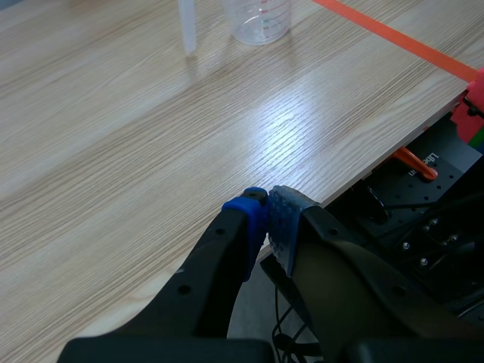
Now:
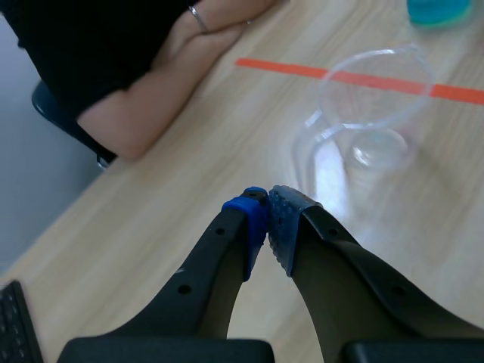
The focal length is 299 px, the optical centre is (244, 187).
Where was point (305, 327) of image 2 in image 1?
[146, 129]
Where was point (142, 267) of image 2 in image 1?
[41, 72]
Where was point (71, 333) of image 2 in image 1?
out of view
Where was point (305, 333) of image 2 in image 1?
[144, 132]
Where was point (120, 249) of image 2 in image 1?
[27, 56]
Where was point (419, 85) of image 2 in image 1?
out of view
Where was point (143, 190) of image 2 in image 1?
[66, 17]
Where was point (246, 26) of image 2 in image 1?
out of view
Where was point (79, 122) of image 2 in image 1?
out of view
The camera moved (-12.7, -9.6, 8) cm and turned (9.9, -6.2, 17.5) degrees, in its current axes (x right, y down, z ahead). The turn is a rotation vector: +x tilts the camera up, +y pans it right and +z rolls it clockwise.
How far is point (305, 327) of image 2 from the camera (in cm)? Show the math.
Same point in image 1: (146, 129)
Lens distortion: small
Corrected for the turn = (146, 129) rotated by (-9.9, 6.2, -17.5) degrees = (177, 207)
Shift in x = 177 - 305 = -128 px
Pixels from centre = 177 - 244 = -67 px
Depth = (focal length * move right - pixels from centre * move ahead) / shift = (299 * (-12.7) - (-67) * 8) / (-128) = (-3797.3 - (-536)) / (-128) = -3261.3 / (-128) = 25.5 cm
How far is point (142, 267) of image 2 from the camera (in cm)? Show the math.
Same point in image 1: (41, 72)
Lens distortion: small
Corrected for the turn = (41, 72) rotated by (-9.9, 6.2, -17.5) degrees = (75, 187)
Shift in y = 187 - 267 = -80 px
Pixels from centre = 187 - 187 = 0 px
Depth = (focal length * move down - pixels from centre * move ahead) / shift = (299 * (-9.6) - 0 * 8) / (-80) = (-2870.4 - 0) / (-80) = -2870.4 / (-80) = 35.9 cm
